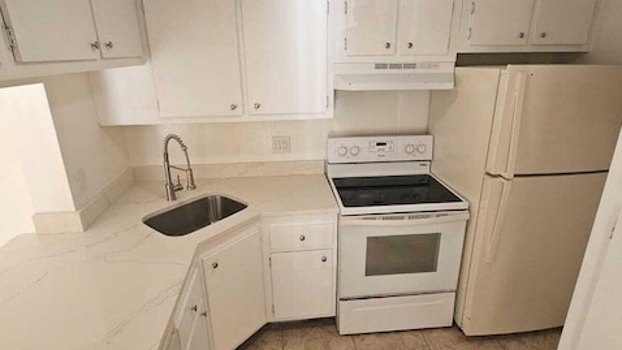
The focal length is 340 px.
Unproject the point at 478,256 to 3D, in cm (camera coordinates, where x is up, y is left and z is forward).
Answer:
(-47, -96, 190)

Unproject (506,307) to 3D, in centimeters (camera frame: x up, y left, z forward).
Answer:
(-80, -118, 201)

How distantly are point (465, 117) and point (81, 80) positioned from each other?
2073mm

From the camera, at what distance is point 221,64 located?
187 cm

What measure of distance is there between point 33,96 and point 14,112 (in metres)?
0.12

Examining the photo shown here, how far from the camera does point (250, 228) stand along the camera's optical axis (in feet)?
6.09

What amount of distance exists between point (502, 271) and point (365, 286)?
0.80m

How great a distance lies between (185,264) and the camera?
1390 mm

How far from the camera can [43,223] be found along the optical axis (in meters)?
1.61

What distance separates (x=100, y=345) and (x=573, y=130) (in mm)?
2156

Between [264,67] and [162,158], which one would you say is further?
[162,158]

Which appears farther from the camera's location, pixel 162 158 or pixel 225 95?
pixel 162 158

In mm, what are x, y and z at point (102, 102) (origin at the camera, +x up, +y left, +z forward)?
(396, 1131, 1865)

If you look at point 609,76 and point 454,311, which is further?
point 454,311

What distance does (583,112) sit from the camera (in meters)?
1.63

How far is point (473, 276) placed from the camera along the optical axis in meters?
1.96

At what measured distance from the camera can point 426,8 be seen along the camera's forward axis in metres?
1.87

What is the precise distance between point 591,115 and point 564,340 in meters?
1.09

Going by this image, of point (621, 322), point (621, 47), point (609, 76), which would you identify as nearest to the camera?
point (621, 322)

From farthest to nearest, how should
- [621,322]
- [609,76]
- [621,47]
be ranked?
[621,47]
[609,76]
[621,322]

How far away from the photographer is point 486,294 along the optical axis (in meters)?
1.97

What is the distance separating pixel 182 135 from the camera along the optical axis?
7.45 feet

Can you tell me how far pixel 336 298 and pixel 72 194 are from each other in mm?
1536
